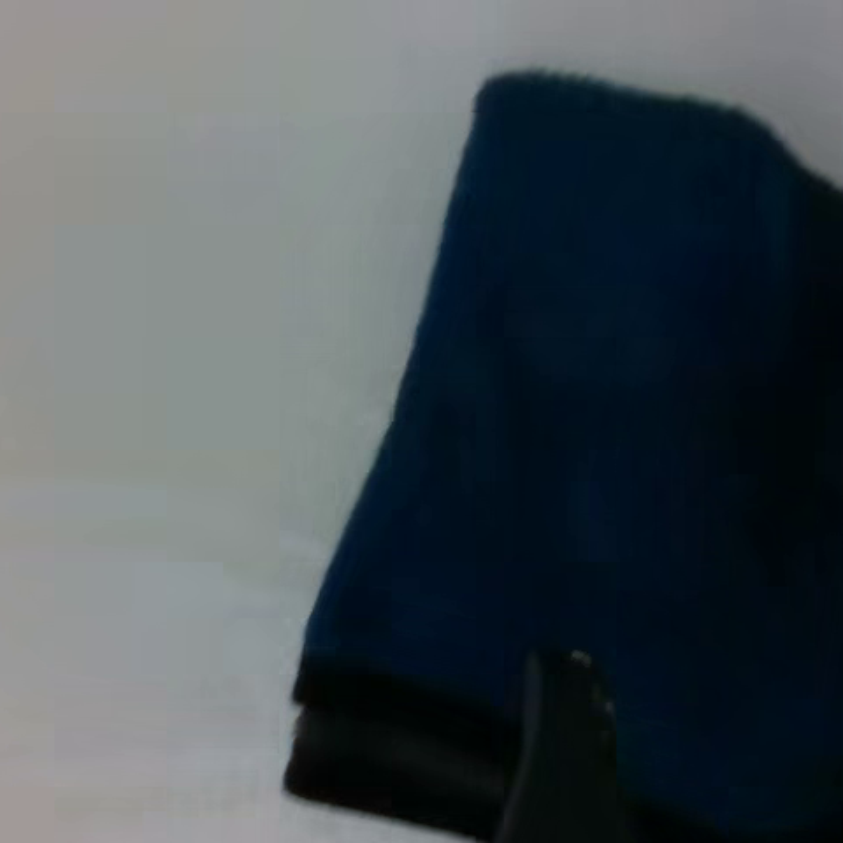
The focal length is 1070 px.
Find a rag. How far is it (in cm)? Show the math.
Pixel: (655, 439)
Endpoints: (618, 753), (750, 120)
Size in pixels = √((750 − 618)² + (753 − 120)²) = 647 px
True size ≈ 10.4 cm
Depth = focal length × true size / size in pixels = 1070 × 10.4 / 647 = 17.2 cm
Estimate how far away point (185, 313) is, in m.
0.191
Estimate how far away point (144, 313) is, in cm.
19.2
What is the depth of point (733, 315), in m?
0.173
